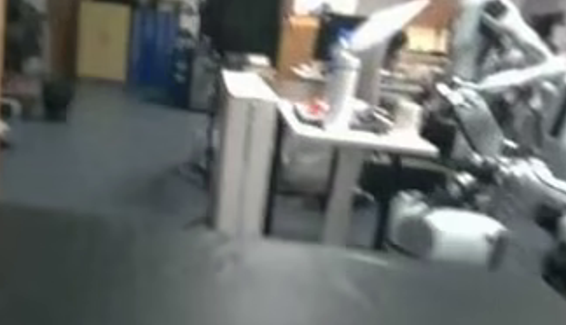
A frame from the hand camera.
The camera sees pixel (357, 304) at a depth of 58.1 centimeters.
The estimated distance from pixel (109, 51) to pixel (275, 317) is 575.7 centimeters.
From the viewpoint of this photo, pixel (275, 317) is 53.5 centimeters away.
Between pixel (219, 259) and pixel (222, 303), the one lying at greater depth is pixel (219, 259).
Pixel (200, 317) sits 51.5 centimeters from the camera.
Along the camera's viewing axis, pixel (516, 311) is 61.1 centimeters out.
